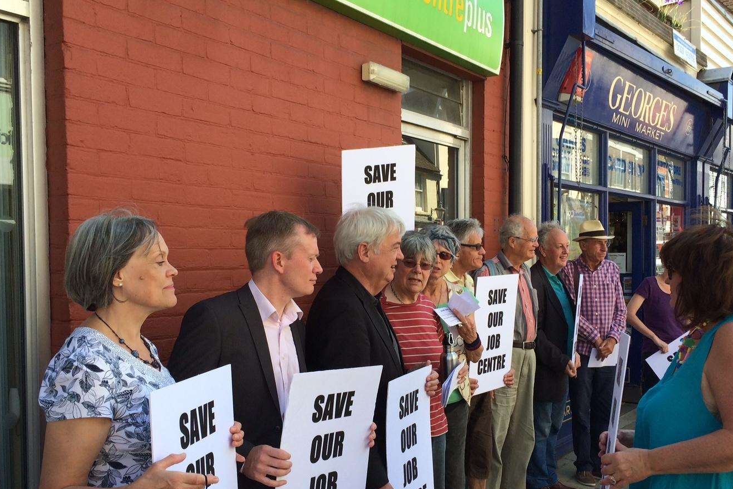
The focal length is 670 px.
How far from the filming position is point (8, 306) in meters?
2.66

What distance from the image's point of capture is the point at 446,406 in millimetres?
3725

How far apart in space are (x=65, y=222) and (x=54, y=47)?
70 cm

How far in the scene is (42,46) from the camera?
2712 mm

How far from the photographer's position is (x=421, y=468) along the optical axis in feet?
9.87

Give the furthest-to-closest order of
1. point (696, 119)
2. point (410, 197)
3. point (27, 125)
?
1. point (696, 119)
2. point (410, 197)
3. point (27, 125)

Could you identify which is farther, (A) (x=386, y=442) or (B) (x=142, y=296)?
(A) (x=386, y=442)

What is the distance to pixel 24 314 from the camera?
268cm

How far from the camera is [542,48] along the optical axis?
616cm

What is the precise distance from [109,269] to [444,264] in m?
2.19

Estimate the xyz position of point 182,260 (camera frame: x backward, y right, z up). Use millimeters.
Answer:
(-3143, -859, -73)

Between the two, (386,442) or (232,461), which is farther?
(386,442)

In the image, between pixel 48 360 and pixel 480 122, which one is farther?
pixel 480 122

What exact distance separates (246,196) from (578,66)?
429 centimetres

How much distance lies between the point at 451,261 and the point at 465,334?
46 cm

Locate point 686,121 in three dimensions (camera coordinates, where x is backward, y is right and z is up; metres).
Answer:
(-9.90, 4.78, 1.84)

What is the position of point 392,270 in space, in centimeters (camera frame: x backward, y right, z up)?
(-317, 13, -12)

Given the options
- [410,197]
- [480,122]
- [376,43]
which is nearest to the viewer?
[410,197]

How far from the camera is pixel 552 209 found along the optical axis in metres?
6.45

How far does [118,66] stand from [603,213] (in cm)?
619

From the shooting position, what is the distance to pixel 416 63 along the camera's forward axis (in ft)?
16.7

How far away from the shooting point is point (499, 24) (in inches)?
218

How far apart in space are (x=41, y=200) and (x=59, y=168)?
16 cm
